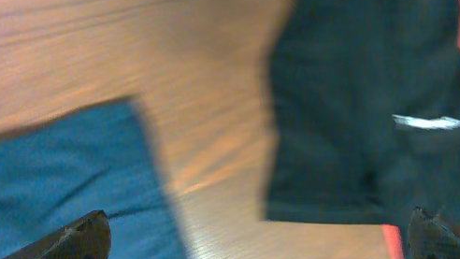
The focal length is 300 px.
The side offset from the fingertips to the small white logo seen at (430,123) works out to 19 centimeters right.
The forward distance from the fingertips along the approach axis to the small white logo seen at (430,123) is 23 centimeters.
